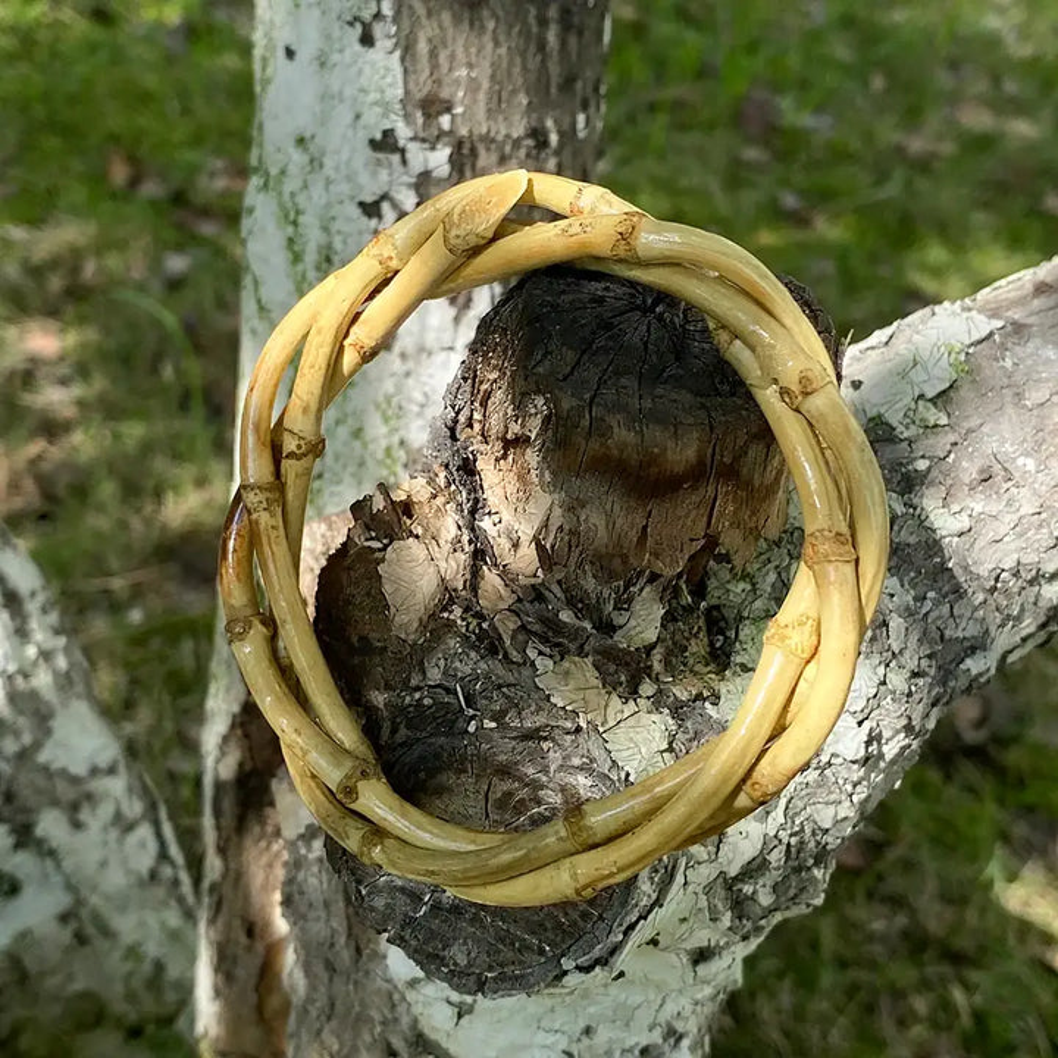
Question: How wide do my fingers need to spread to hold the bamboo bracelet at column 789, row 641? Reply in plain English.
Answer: Maybe 11 cm.

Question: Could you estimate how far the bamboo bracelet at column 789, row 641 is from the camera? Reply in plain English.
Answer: That's 26 cm.

